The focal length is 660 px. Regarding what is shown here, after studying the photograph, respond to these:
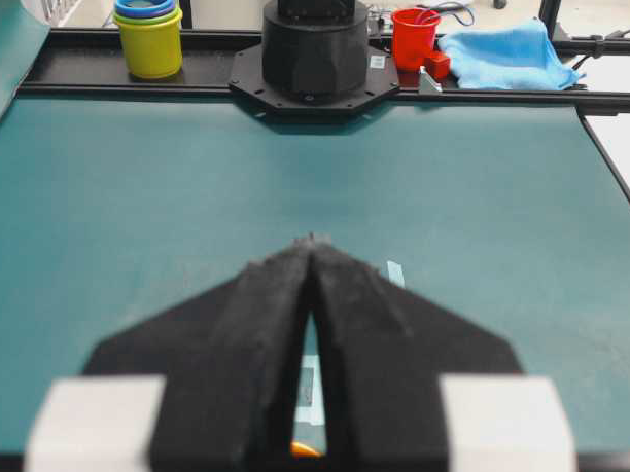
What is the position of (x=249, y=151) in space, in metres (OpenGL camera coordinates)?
(-0.070, 0.091, -0.704)

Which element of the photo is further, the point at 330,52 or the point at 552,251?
the point at 330,52

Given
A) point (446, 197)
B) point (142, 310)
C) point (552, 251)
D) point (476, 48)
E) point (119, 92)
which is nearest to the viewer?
point (142, 310)

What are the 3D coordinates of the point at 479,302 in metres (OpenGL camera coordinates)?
(0.129, -0.053, -0.518)

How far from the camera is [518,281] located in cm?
54.2

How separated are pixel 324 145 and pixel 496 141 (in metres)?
0.19

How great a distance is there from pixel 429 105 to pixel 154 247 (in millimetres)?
410

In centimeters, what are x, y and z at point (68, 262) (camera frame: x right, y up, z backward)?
(-20.7, -2.2, -54.5)

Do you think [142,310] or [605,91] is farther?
[605,91]

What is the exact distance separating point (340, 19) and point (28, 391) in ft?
1.65

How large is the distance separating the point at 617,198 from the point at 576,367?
0.25 meters

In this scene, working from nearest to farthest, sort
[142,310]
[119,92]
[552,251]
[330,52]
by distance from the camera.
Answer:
[142,310], [552,251], [330,52], [119,92]

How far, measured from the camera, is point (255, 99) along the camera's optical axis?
2.535 feet

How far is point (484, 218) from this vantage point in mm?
614

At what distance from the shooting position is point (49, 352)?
462 mm

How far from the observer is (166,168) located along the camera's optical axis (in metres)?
0.67

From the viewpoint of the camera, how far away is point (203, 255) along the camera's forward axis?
21.97 inches

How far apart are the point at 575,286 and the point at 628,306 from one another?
4.2 centimetres

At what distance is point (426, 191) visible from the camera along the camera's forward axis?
64.8 centimetres

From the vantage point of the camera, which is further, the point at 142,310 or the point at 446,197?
the point at 446,197

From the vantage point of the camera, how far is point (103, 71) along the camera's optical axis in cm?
88.0

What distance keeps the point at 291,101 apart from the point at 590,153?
0.34m

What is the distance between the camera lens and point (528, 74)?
87.5 centimetres
